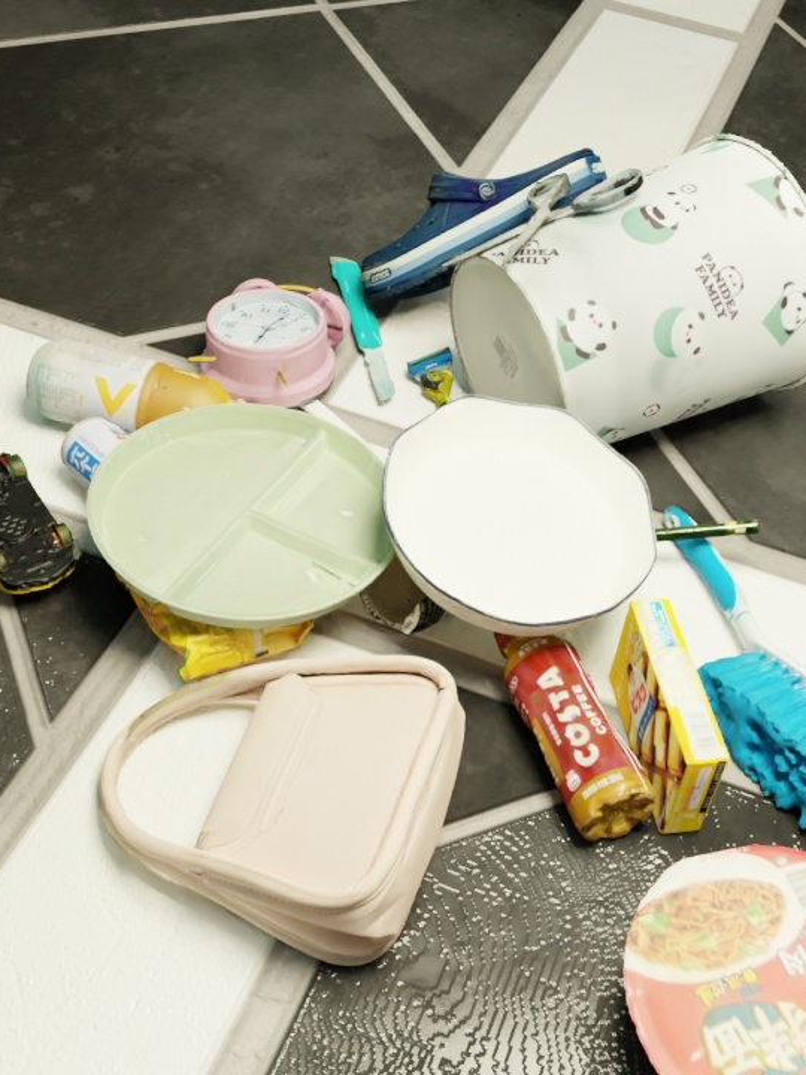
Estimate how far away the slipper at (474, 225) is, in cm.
122.5
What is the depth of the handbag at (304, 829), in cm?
89.0
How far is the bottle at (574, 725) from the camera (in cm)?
95.2
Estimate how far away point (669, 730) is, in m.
0.93
